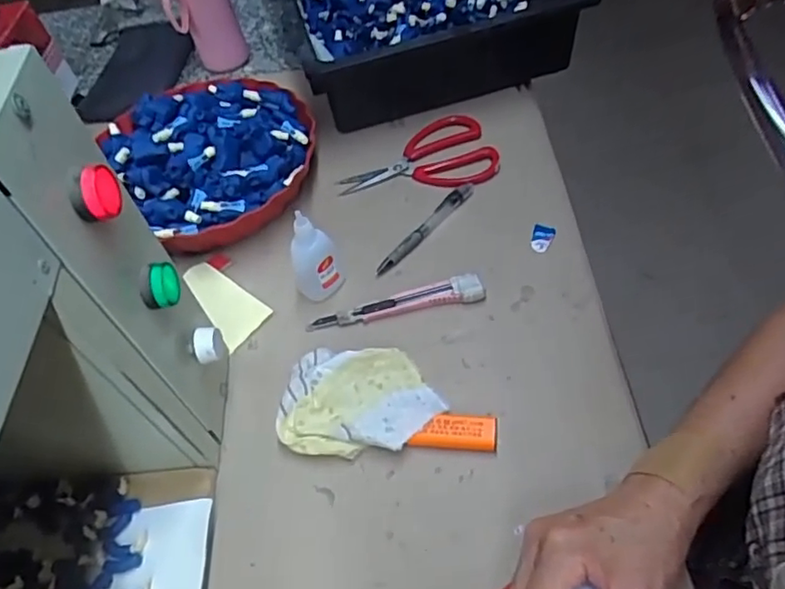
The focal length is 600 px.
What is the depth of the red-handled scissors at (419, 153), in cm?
62.2
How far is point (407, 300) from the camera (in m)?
0.500
